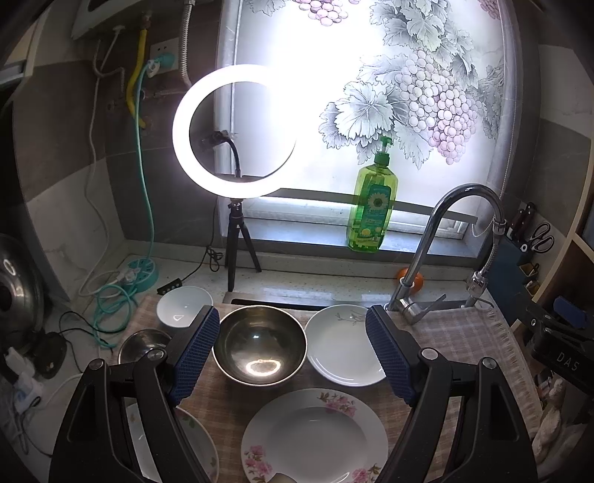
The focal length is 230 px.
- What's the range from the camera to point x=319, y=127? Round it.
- 47 cm
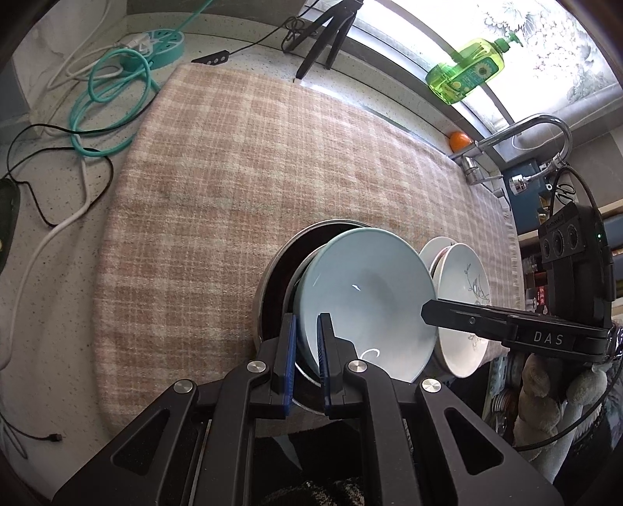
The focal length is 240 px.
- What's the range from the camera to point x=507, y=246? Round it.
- 51 cm
